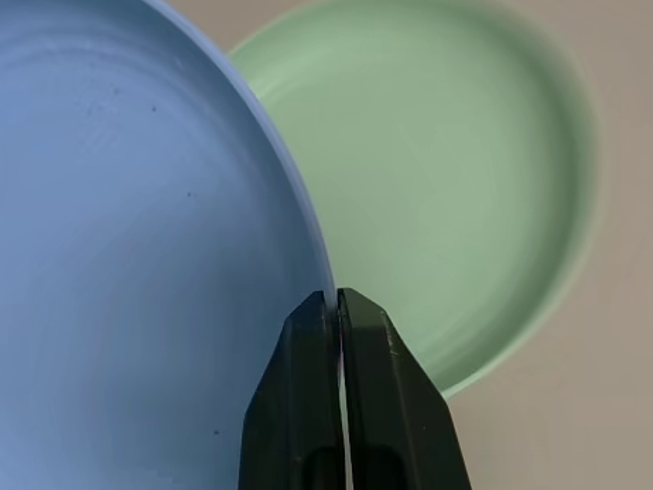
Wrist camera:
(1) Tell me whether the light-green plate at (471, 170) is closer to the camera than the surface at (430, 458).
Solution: no
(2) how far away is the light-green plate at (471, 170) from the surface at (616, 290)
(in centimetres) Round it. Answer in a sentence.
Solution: Between the surface at (616, 290) and the light-green plate at (471, 170), the distance is 7 cm.
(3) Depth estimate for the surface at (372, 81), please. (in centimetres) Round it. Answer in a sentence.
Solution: In camera coordinates, the surface at (372, 81) has a depth of 26 cm.
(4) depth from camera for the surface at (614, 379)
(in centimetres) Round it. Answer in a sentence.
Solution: Along the camera's viewing axis, the surface at (614, 379) is 20 cm out.
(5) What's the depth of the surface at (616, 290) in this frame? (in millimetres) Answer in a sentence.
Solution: In camera coordinates, the surface at (616, 290) has a depth of 209 mm.
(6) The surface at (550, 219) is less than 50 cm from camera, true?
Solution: yes
